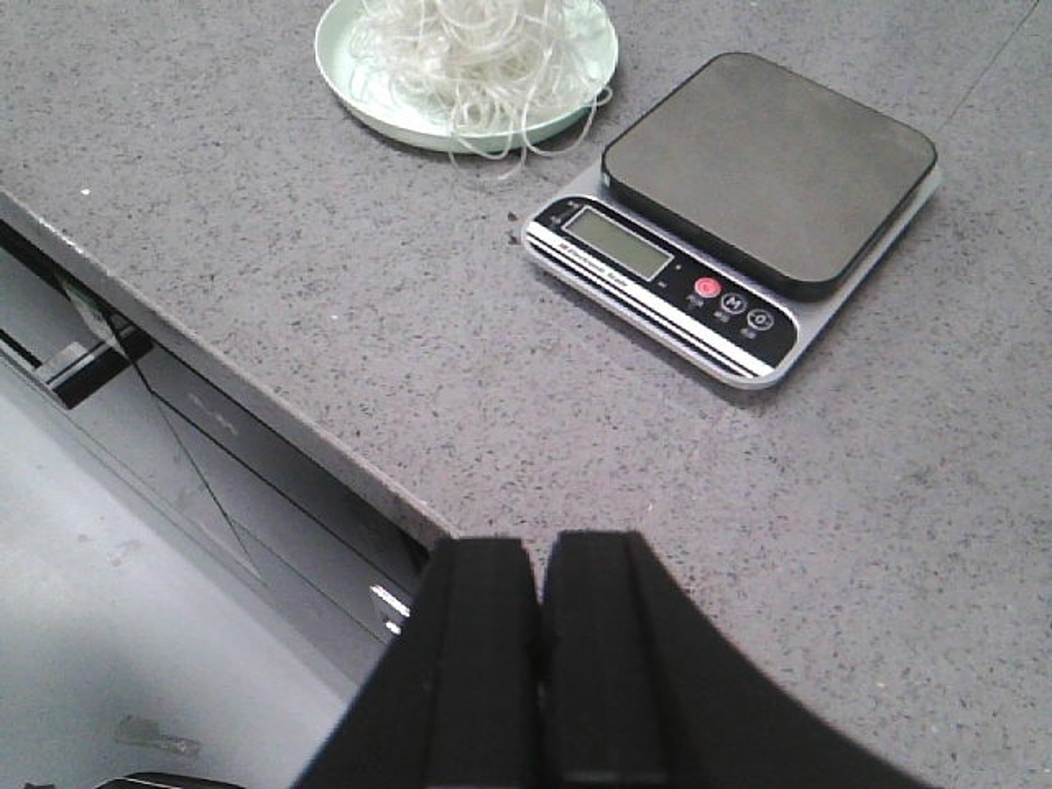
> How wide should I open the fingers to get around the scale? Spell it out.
Fourteen centimetres.
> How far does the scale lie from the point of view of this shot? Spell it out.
Forty centimetres.
